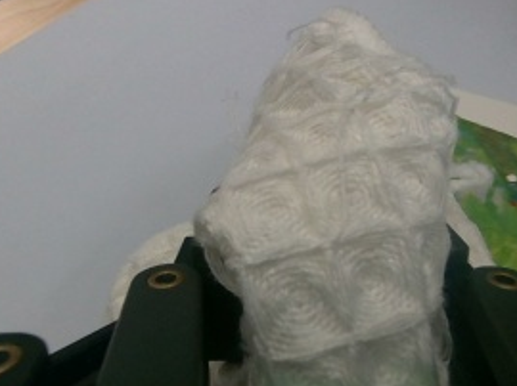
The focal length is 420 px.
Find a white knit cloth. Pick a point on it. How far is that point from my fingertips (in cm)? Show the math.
Where the fingertips would meet: pixel (322, 229), depth ≈ 11.2 cm
White knit cloth: pixel (322, 235), depth ≈ 7.3 cm
Ahead = object depth - fingertip depth = 7.3 - 11.2 = -3.9 cm
Right of the fingertips ≈ -0.3 cm
Down from the fingertips ≈ 0.1 cm
Straight-line distance = √(ahead² + right² + down²) = √((-3.9)² + (-0.3)² + 0.1²) = 3.9 cm
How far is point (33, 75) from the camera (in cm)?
30.0
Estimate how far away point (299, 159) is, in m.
0.080
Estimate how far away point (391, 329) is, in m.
0.071
